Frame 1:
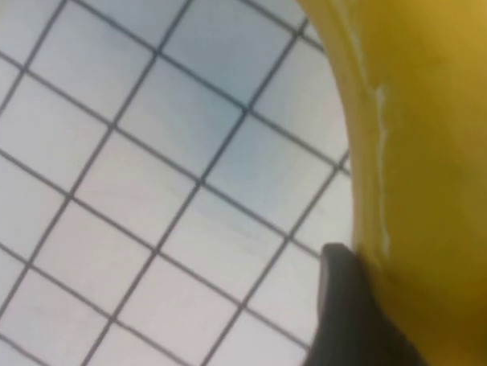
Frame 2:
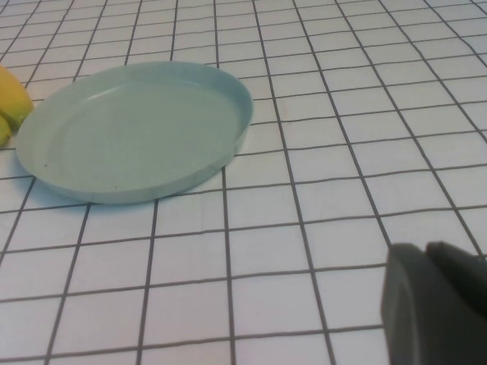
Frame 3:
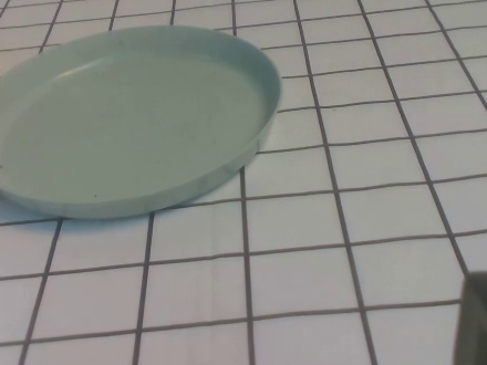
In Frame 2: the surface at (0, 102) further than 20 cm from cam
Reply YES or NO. YES
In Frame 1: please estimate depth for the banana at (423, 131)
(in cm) 8.9
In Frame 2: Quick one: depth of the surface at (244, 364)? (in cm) 26.0
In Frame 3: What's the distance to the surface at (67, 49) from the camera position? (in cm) 50.0
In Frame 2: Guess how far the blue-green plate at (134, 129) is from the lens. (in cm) 44.2
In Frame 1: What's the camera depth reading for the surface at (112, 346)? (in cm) 25.4
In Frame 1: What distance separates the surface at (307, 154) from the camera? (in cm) 23.7
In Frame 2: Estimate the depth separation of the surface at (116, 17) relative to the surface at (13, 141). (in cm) 24.2
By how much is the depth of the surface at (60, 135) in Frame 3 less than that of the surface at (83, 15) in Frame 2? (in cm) 26.9
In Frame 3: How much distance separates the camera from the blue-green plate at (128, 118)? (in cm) 44.4
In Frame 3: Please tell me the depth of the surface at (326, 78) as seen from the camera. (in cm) 47.0
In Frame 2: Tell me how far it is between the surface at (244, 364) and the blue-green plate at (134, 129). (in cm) 25.1
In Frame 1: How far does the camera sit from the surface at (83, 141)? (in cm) 25.0
